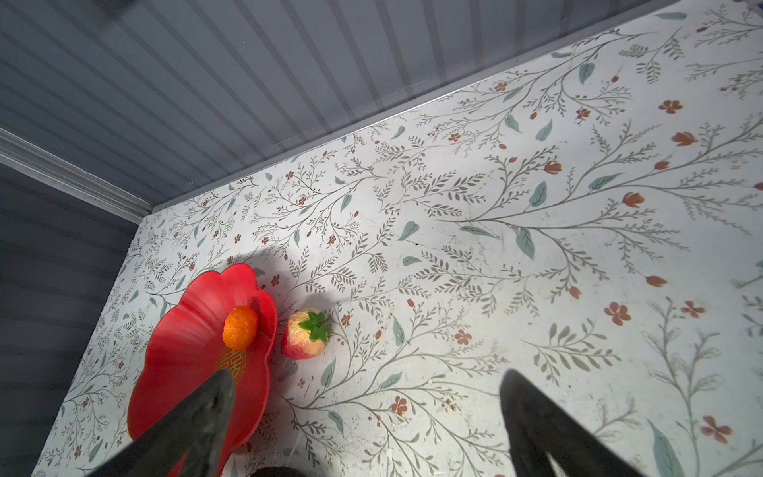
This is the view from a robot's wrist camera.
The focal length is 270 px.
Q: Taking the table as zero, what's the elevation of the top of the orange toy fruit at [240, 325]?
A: about 4.7 cm
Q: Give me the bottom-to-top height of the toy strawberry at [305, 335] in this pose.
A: about 5.3 cm
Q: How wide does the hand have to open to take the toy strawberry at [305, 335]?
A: about 5.0 cm
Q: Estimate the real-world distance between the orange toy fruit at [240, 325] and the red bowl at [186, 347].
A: about 13.4 cm
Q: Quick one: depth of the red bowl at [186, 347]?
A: about 40.9 cm
